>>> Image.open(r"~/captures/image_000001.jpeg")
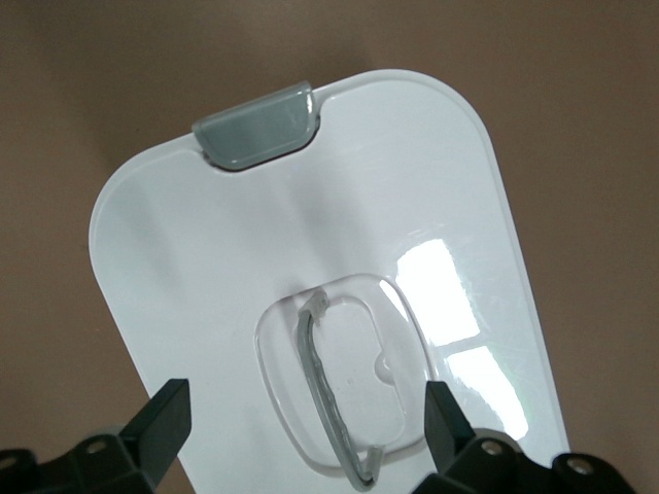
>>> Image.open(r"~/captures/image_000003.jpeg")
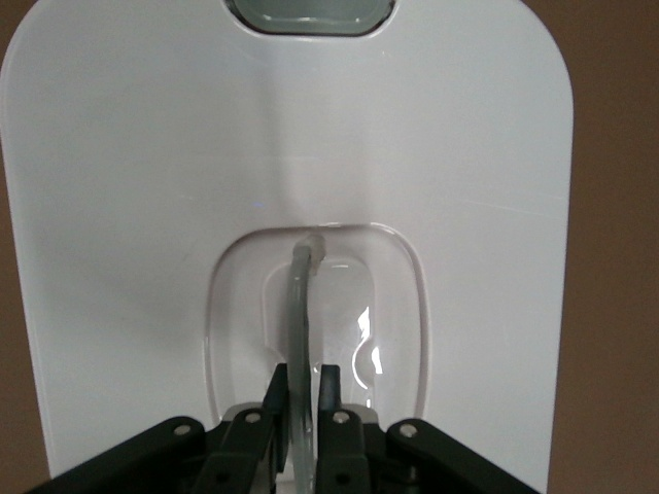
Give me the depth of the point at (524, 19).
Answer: 17.1 centimeters
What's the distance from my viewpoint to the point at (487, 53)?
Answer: 17.2 centimeters
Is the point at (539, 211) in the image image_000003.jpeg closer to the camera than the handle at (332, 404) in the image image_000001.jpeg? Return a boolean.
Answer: true
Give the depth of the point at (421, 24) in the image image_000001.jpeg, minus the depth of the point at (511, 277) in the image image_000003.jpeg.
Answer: 13.9 centimeters
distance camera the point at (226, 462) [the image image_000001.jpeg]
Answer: 24.8 centimeters
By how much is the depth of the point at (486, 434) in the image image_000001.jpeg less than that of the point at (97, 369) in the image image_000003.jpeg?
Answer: 6.0 centimeters
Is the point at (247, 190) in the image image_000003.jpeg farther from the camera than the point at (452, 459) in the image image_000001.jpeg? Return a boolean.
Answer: true
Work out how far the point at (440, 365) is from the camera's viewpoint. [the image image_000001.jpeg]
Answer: 23.9 centimeters
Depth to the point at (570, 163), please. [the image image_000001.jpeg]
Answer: 36.7 centimeters
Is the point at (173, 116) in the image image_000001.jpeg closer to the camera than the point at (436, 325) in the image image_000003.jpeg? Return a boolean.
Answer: false
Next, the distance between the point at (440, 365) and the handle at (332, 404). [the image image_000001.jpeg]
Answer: 6.9 centimeters
